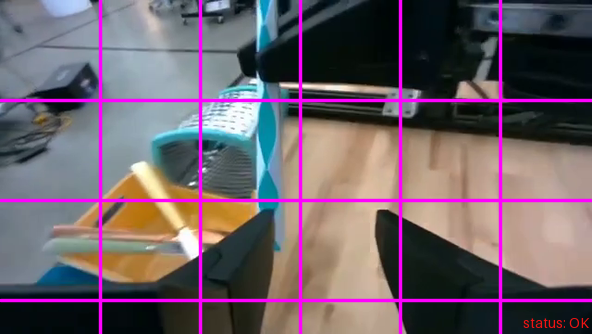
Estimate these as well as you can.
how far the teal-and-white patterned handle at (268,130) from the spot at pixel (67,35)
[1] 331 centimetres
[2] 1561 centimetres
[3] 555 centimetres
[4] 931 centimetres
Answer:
3
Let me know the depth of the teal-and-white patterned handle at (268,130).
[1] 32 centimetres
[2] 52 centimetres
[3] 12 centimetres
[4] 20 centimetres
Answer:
3
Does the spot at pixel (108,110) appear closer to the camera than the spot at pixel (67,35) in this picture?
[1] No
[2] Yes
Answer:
2
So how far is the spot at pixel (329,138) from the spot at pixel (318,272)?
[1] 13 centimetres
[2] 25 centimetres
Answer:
2
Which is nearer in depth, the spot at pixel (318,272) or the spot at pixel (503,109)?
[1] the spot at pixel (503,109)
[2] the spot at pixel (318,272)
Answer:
2
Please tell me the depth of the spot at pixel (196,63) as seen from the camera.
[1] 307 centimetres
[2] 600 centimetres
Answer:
1
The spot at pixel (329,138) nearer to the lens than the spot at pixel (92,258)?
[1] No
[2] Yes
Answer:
1
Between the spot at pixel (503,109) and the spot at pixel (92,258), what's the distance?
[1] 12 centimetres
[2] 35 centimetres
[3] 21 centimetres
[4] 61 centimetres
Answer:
4
